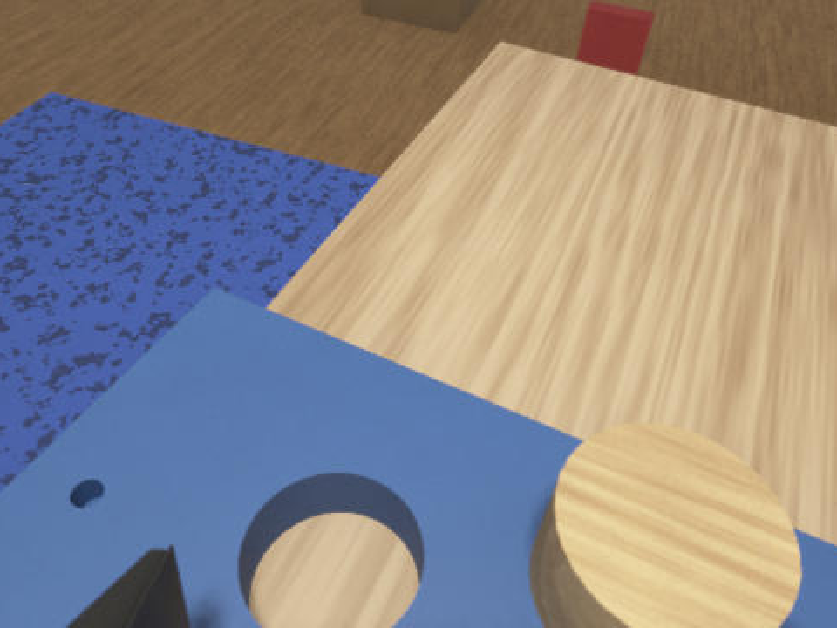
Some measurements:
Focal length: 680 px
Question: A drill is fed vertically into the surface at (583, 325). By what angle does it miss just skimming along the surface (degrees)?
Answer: 90 deg

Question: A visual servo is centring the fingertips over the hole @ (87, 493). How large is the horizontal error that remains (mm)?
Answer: 97 millimetres

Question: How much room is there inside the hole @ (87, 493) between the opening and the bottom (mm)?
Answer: 8 millimetres

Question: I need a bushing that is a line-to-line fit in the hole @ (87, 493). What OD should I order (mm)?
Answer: 7 millimetres

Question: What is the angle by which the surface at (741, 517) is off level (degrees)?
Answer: 0 deg

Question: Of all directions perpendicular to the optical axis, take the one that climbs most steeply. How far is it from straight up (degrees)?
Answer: 46 deg

